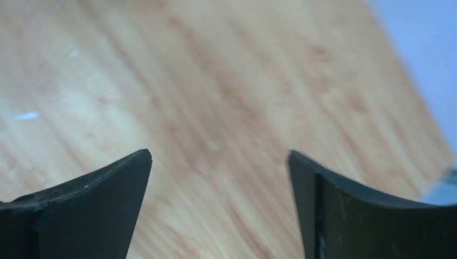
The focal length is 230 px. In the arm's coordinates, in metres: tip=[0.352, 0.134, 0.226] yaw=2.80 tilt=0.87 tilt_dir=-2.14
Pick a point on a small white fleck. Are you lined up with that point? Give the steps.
Small white fleck: at (26, 116)
Where the gripper would land if lowered straight down: (187, 135)
Error right in the picture ≈ -0.216 m
Error up in the picture ≈ 0.031 m
Picture right, in the arm's axes = (cos(yaw), sin(yaw)) = (cos(2.80), sin(2.80)) = (-0.942, 0.335)
Picture up, in the arm's axes = (-sin(yaw), cos(yaw)) = (-0.335, -0.942)
Move = error right × picture right + error up × picture up = -0.216 × (-0.942, 0.335) + 0.031 × (-0.335, -0.942) = (0.193, -0.102) m
Goal = tip + move = (0.352, 0.134) + (0.193, -0.102) = (0.545, 0.032) m
Distance to move = √(0.193² + (-0.102)²) = 0.218 m
Lined up (within 0.02 m)? 0.218 ≥ 0.02, so no
